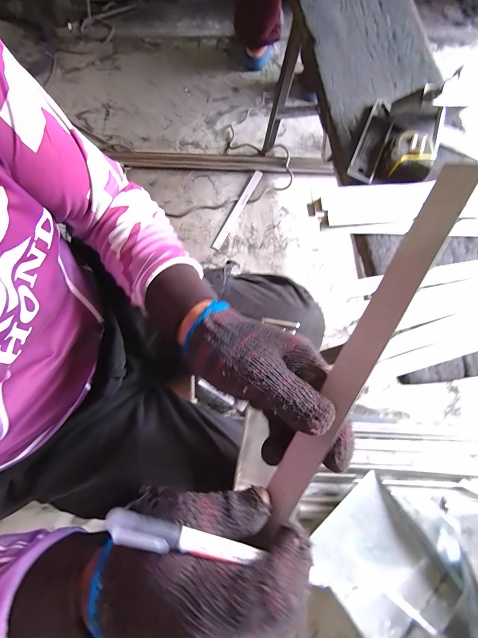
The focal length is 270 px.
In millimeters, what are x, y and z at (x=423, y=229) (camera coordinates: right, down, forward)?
(122, -59, 181)

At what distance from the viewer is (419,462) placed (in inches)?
28.71

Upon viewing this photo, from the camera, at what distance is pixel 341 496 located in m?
0.711

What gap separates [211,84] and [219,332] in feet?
3.902

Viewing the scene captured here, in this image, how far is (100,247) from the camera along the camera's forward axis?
1.055 feet

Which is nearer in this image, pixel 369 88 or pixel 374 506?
pixel 369 88

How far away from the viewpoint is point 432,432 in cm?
75.6

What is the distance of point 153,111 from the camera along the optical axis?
102.1cm

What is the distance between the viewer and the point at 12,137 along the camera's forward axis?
207 millimetres

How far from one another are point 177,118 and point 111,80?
1.025 ft

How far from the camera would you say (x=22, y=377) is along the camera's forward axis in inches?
10.18

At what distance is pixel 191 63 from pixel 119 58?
10.70 inches

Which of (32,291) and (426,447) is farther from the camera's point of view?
(426,447)

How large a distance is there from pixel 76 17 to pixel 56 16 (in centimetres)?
7.3

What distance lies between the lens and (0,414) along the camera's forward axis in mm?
236

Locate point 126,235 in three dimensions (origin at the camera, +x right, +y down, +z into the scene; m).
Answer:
(-0.121, -0.089, 0.293)

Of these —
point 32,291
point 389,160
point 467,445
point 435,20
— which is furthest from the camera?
point 435,20

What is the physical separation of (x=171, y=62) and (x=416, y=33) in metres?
0.907

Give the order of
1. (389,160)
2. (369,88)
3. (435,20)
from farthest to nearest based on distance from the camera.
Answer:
(435,20), (369,88), (389,160)

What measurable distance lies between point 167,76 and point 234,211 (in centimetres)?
64.6

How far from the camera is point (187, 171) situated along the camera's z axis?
938 mm

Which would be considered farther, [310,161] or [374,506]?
[310,161]

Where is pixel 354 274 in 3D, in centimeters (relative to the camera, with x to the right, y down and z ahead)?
(35.7, -13.6, 84.4)
